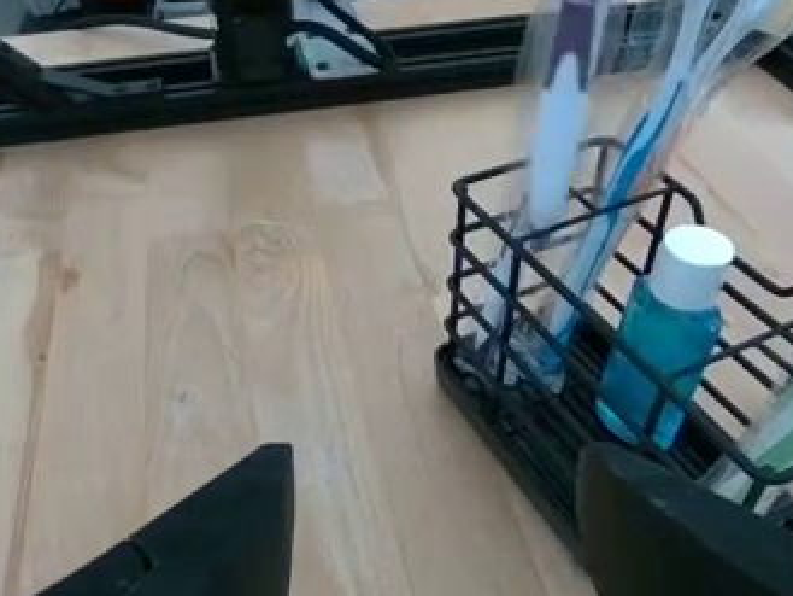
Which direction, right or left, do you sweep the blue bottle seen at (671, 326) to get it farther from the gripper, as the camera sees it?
Right
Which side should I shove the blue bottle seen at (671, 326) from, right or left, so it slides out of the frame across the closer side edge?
Left
